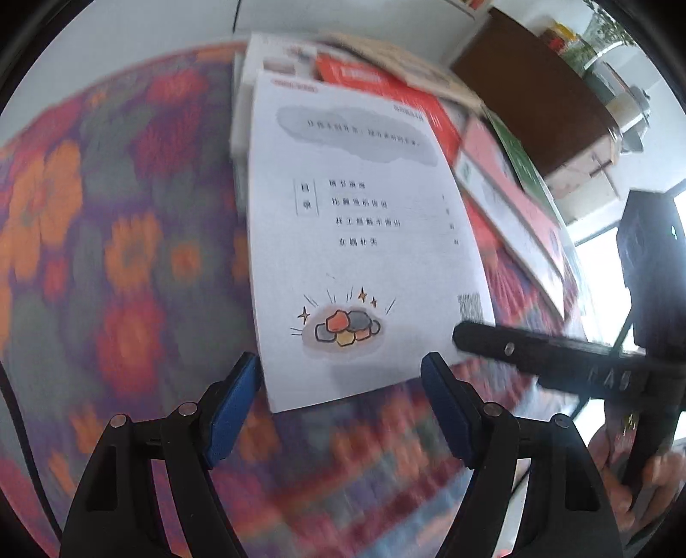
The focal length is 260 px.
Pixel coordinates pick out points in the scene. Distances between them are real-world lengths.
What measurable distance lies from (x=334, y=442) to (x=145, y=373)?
105 mm

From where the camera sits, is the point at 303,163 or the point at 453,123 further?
the point at 453,123

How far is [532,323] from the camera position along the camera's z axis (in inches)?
8.52

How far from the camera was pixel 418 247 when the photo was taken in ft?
0.524

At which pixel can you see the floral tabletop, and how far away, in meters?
(128, 257), 0.113 meters

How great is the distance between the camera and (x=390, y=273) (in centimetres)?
14.7

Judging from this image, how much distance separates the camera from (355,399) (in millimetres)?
136

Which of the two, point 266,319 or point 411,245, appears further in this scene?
point 411,245

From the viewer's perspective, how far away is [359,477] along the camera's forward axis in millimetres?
121

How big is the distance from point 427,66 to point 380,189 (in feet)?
1.073

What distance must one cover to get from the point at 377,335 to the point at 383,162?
11.7cm

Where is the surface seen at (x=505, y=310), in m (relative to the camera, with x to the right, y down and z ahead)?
(0.148, 0.022, 0.203)

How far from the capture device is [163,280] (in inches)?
4.66

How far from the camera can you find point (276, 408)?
109 mm

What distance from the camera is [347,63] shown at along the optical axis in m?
0.207

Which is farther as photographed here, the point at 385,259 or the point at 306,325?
the point at 385,259

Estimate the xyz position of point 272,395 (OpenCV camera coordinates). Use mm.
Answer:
(-30, 49, 109)

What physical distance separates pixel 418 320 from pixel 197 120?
0.216 meters
